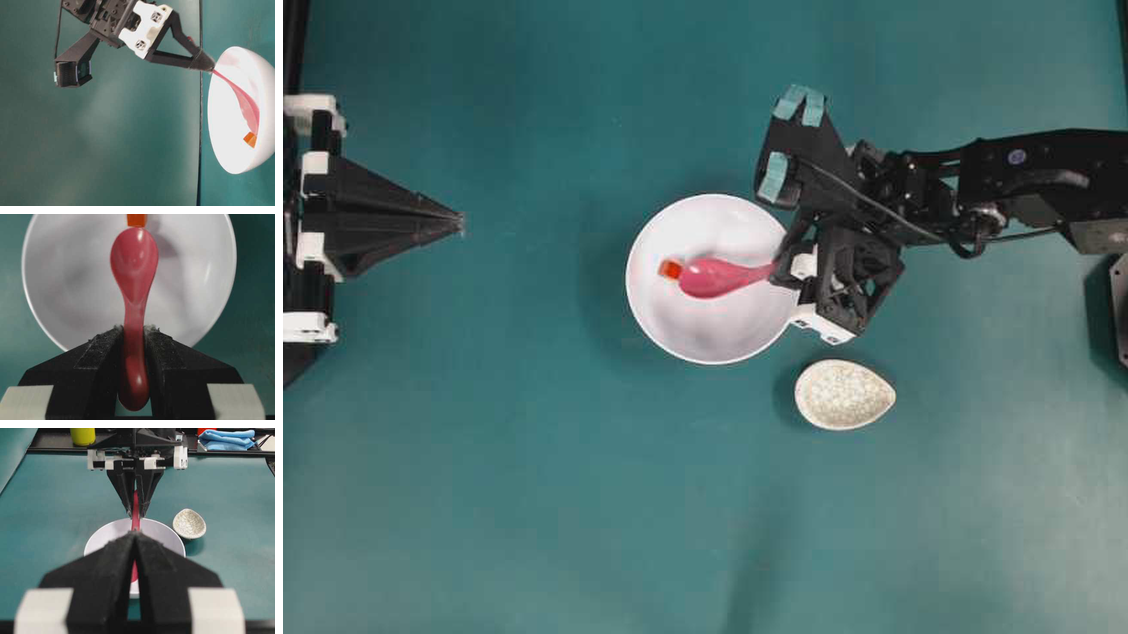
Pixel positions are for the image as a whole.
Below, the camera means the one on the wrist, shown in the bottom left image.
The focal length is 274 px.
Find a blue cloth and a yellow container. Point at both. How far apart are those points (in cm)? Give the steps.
Blue cloth: pixel (227, 438), depth ≈ 82.2 cm
Yellow container: pixel (82, 434), depth ≈ 81.5 cm
Offset in the image plane ≈ 43.7 cm
Depth offset = 82.2 - 81.5 = 0.7 cm
Straight-line distance = √(offset in the image plane² + depth offset²) = √(43.7² + 0.7²) = 43.7 cm
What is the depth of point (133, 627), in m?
0.066
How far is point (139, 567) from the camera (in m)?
0.089
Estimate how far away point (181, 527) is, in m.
0.536
